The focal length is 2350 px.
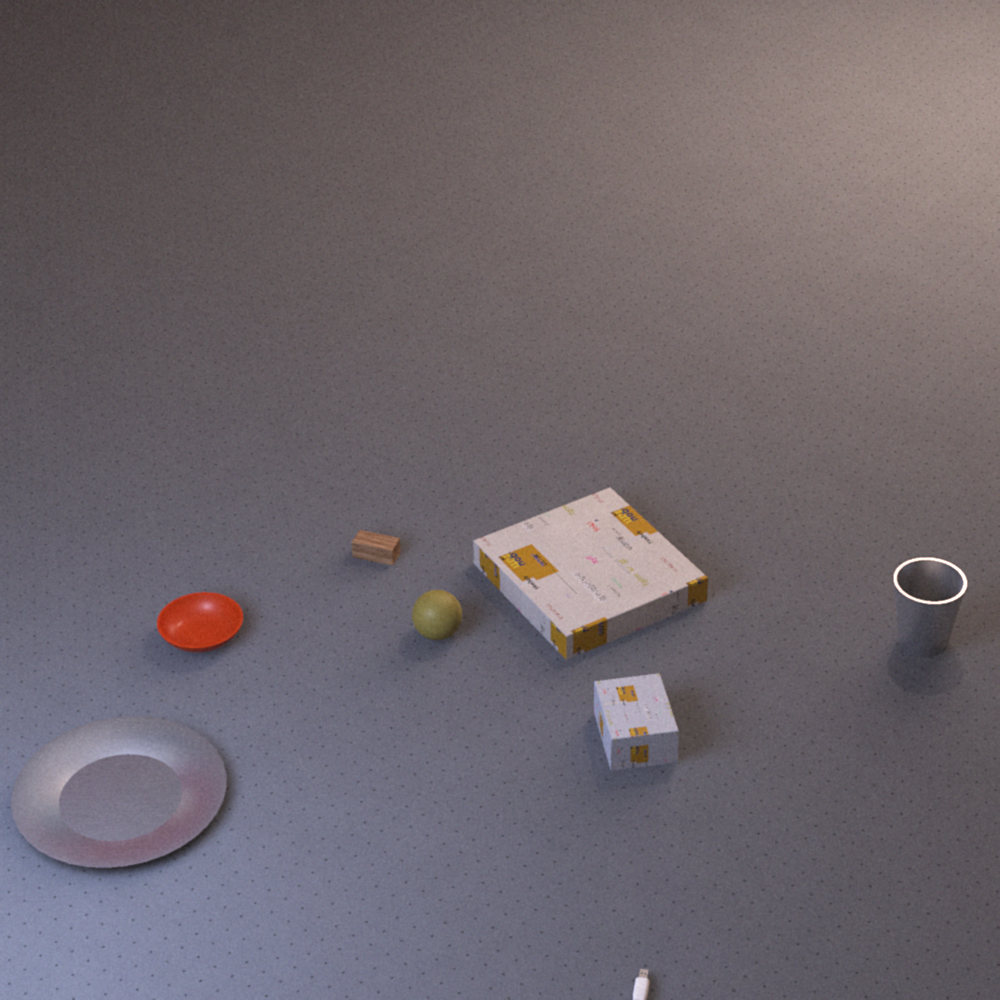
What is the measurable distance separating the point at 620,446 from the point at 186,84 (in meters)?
1.21

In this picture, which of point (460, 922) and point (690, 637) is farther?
point (690, 637)

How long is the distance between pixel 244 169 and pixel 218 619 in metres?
1.07

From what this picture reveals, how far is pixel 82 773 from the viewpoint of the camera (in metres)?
2.54

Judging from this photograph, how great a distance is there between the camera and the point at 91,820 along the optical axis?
97.64 inches

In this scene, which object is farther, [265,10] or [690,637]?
[265,10]

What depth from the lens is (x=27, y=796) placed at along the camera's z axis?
2498mm

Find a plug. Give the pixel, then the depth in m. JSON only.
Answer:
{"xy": [641, 986], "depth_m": 2.278}

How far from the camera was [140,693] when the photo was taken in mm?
2643

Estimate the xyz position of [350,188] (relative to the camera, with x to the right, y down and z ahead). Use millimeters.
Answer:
(-225, -469, 3535)

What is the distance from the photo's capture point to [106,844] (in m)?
2.45

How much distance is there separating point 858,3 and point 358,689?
1888 mm

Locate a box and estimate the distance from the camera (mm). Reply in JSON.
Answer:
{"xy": [589, 572], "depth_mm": 2742}

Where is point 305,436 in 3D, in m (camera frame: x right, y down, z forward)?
(-0.251, -0.082, 3.030)

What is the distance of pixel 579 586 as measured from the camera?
2722mm

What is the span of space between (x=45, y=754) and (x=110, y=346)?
2.687 ft

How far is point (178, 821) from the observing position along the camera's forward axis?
2469mm

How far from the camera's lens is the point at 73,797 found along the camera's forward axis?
8.228 feet

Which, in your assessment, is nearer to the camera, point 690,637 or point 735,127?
point 690,637
